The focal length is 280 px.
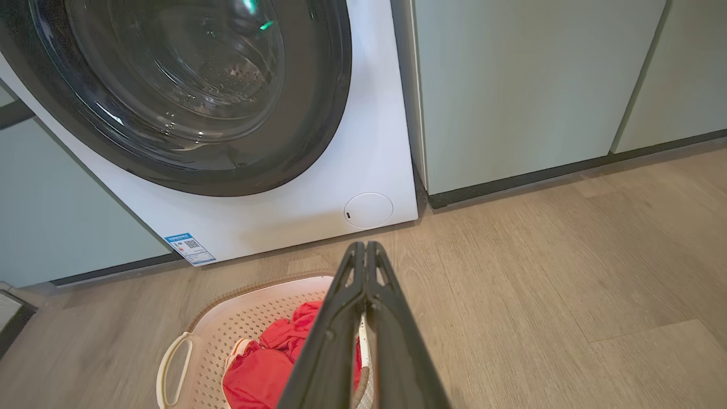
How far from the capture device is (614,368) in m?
0.404

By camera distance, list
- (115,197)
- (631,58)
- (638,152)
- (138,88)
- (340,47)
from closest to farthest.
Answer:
(340,47)
(138,88)
(631,58)
(115,197)
(638,152)

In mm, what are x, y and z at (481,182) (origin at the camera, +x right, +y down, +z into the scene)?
(277, -49, 642)

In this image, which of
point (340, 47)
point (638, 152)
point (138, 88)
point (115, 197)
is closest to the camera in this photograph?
point (340, 47)

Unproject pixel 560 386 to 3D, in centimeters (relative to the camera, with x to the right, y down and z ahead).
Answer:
(30.1, 27.5, 40.7)

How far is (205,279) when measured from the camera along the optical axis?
73.4 centimetres

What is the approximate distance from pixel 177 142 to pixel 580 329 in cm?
76.5

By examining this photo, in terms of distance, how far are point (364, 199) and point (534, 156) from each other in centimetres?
38.2

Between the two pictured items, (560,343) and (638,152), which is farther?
(638,152)

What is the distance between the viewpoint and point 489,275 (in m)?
0.564

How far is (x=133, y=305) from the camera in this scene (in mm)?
734

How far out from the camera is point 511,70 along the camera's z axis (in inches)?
18.90

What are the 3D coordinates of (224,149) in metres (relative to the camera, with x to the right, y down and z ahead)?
(-0.246, -0.097, 0.502)

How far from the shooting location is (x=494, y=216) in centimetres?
67.0

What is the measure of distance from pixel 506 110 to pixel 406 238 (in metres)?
0.346

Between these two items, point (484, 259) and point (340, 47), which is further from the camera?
point (484, 259)

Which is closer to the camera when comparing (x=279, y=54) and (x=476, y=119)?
(x=279, y=54)

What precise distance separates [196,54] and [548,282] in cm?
72.2

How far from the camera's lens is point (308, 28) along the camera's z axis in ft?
1.209

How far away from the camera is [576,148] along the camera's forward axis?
605mm

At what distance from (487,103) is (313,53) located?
0.326 m

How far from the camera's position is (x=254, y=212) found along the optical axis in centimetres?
62.1

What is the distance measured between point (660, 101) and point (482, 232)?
45.6cm
